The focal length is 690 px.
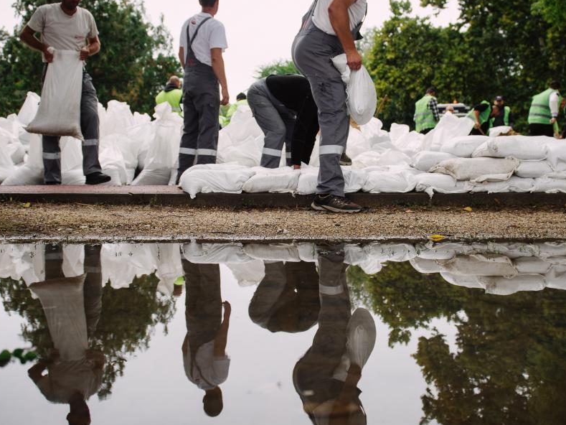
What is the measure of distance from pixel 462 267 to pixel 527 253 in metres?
0.54

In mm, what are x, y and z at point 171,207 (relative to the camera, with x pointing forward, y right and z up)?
(5630, -901, 38)

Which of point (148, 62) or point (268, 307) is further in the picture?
point (148, 62)

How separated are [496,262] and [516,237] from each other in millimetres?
807

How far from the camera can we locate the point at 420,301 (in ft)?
8.74

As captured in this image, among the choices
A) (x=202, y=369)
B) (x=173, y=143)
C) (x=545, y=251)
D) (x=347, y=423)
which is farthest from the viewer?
(x=173, y=143)

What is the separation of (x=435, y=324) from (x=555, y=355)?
46 centimetres

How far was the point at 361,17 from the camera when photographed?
525 cm

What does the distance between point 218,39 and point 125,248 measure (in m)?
3.40

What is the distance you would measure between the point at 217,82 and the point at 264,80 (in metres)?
0.47

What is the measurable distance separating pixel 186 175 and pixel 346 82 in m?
1.56

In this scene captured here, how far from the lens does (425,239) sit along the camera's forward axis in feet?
13.4

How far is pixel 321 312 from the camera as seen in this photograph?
2491 millimetres

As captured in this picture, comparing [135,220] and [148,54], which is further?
[148,54]

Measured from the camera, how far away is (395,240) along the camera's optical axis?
407 centimetres

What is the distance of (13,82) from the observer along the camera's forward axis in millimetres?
31612

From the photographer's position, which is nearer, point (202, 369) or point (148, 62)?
point (202, 369)

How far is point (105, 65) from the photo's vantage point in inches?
1285

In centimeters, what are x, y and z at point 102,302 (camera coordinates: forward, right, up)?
(266, -69, -34)

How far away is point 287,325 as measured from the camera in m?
2.37

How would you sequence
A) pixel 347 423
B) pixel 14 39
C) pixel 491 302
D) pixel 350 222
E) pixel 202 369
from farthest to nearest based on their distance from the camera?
pixel 14 39 → pixel 350 222 → pixel 491 302 → pixel 202 369 → pixel 347 423

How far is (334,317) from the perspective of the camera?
2421mm

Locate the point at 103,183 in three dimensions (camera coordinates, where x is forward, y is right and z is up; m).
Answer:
(7.07, -1.82, 0.30)
